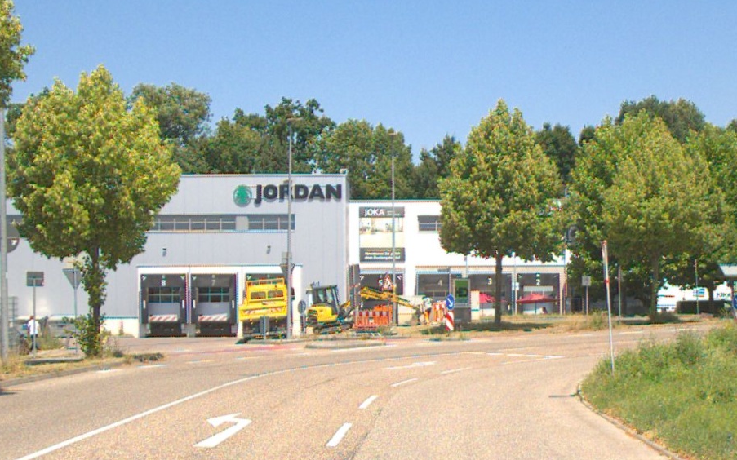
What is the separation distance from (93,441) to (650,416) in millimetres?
7078

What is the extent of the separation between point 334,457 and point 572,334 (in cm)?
4301

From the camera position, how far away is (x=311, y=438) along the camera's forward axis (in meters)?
15.9

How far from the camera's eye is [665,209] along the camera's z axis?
6117cm

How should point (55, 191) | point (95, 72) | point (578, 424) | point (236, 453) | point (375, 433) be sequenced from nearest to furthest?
point (236, 453) → point (375, 433) → point (578, 424) → point (55, 191) → point (95, 72)

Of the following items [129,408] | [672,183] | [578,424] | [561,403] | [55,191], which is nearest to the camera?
[578,424]

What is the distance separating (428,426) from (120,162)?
1960 cm

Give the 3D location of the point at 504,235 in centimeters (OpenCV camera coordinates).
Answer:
(645, 24, 6208)

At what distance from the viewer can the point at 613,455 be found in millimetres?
14053

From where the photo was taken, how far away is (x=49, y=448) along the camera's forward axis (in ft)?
47.5

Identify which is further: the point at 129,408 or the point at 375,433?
the point at 129,408

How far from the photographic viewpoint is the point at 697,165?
2488 inches

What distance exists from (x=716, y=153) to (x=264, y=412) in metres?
58.5

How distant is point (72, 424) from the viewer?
57.2 ft

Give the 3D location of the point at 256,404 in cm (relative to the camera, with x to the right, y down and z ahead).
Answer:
(-182, 270, 2146)

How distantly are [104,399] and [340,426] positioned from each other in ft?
20.3

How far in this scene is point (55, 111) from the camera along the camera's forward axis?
36280mm

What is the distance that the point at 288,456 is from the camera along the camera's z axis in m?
13.9

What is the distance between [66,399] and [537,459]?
10.9 m

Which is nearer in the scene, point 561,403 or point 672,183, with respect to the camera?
point 561,403

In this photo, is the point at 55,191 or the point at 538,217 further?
the point at 538,217

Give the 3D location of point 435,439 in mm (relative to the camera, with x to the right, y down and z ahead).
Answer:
(809, 2409, 15775)

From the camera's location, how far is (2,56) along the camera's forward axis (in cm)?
2093
